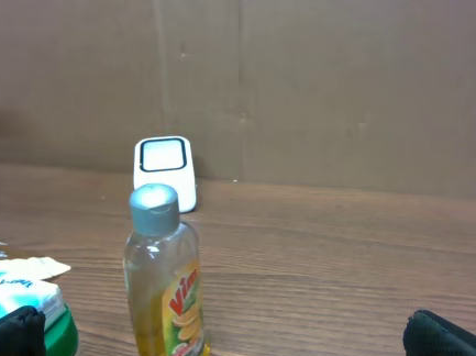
| side shift to align with the bottle @ 162,253 (meters) | left by 0.049 |
| jaw tips to the bottle @ 162,253 forward along the gripper's pointing direction (meters) | 0.126 |
